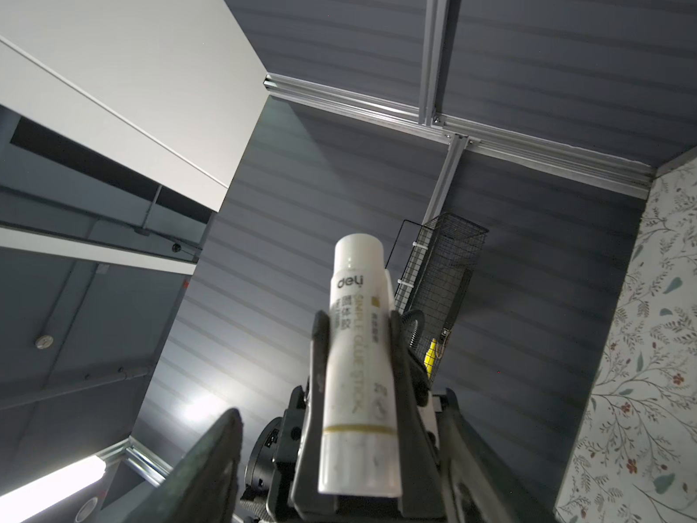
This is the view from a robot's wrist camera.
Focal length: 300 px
pixel 265,213 distance from viewpoint = 31.8 inches
depth order pixel 519,238 vs pixel 78,88 - farther = pixel 78,88
pixel 42,250 depth value = 55.6 inches
measured depth of pixel 494,295 = 26.4 inches
